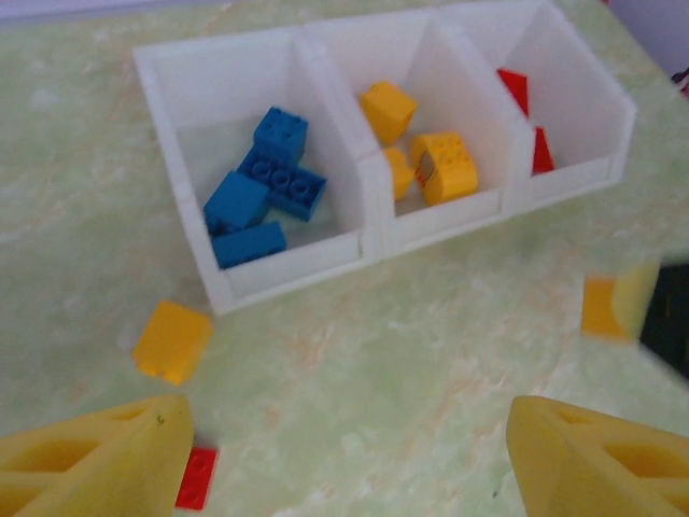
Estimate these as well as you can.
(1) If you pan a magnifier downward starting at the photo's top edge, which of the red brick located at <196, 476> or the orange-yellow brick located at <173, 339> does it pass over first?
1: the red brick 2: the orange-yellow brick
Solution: 2
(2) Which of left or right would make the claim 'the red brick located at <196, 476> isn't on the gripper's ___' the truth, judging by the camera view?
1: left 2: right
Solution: 2
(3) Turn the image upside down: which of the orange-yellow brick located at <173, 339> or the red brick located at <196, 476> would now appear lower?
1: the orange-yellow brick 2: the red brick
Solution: 1
